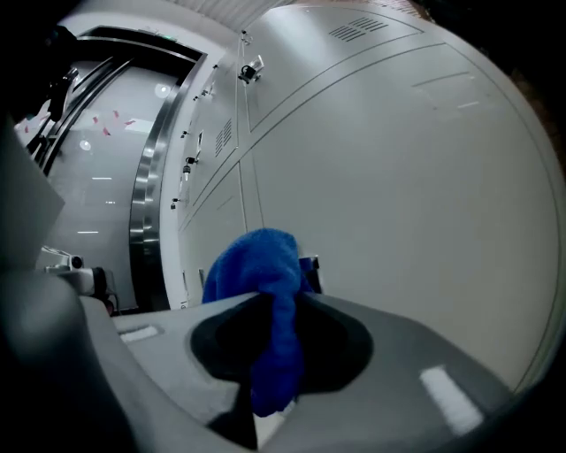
[INFO] depth order the surface at x=257, y=204 vs the surface at x=279, y=189 - farther: the surface at x=257, y=204
[INFO] the surface at x=286, y=339 distance from viewpoint: 84 mm
[INFO] camera range to the surface at x=231, y=205: 191 mm
